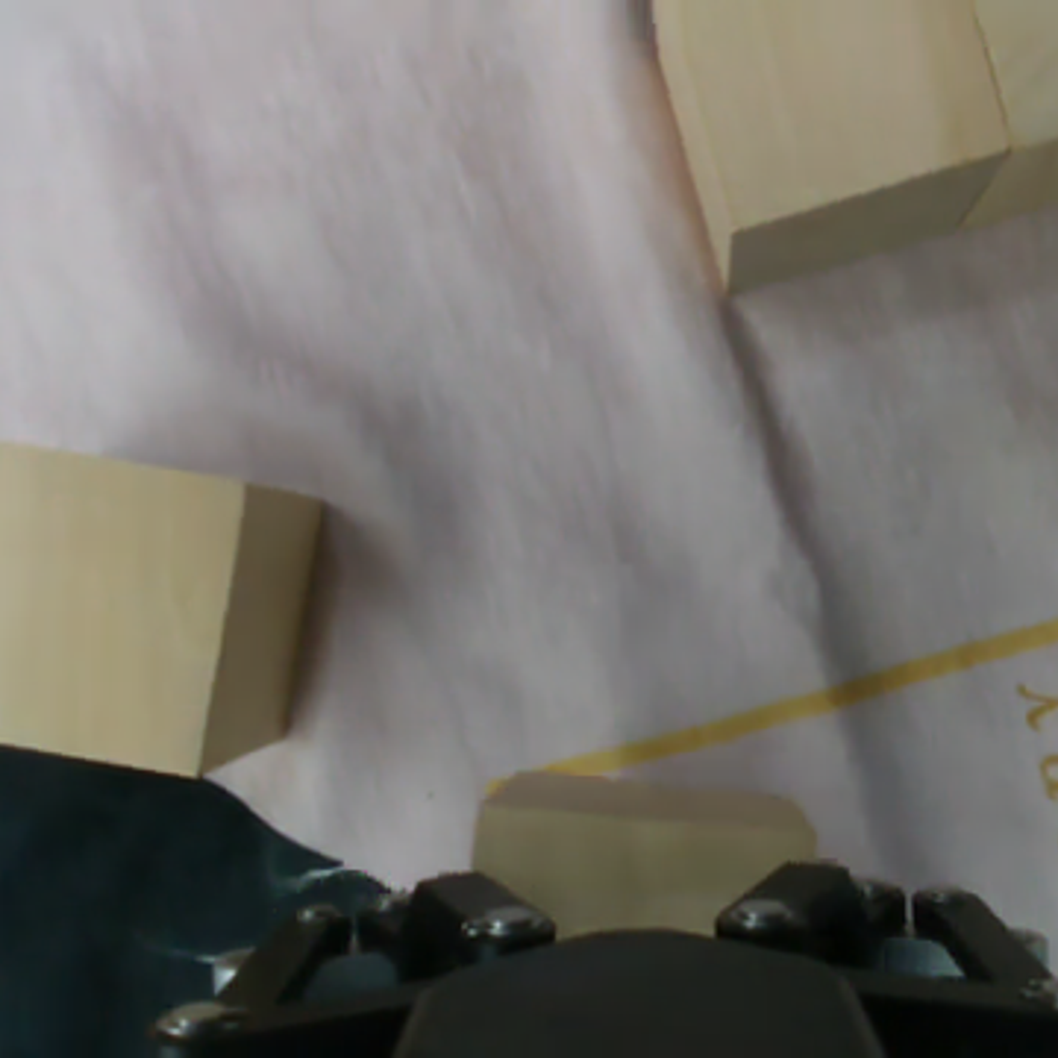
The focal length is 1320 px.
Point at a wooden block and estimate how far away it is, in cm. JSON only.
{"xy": [110, 659], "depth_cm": 26.8}
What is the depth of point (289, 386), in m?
0.327
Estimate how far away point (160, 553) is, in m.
0.268
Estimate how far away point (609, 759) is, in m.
0.321
